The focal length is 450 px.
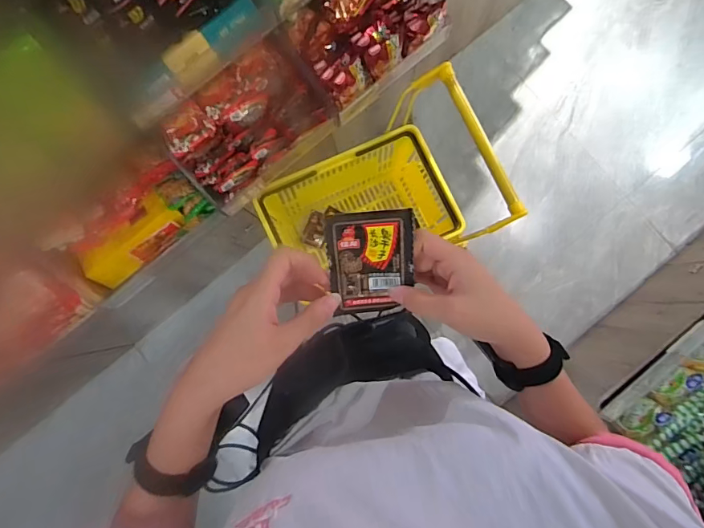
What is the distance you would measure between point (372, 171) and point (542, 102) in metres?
0.719

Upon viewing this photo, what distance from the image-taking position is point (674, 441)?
0.806 metres

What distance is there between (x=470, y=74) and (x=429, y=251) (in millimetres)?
1370

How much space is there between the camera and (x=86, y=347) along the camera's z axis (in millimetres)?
1436

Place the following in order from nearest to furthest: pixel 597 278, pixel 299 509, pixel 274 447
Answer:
pixel 299 509 → pixel 274 447 → pixel 597 278

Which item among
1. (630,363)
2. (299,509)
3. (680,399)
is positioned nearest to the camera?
(299,509)

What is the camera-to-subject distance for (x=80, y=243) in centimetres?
89.8

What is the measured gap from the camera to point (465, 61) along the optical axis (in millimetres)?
1552

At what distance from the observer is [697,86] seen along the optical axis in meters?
1.505

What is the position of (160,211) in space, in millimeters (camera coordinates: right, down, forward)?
(-384, -106, 933)

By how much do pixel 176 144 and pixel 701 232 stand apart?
158.3 centimetres

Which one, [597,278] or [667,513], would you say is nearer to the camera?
[667,513]

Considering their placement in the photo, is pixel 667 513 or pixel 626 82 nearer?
pixel 667 513

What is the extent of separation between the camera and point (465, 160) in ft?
4.829

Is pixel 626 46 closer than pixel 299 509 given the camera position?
No

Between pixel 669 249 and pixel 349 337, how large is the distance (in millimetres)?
1389

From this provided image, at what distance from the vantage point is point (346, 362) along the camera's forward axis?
1.773 feet

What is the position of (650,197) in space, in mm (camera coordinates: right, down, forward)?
(988, -219, 1440)

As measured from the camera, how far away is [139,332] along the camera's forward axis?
151.0 centimetres

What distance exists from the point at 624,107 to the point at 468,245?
0.729 m

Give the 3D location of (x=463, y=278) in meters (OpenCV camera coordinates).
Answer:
(0.092, 0.012, 0.363)

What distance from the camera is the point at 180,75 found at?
2.481ft

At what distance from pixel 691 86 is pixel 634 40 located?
0.257 m
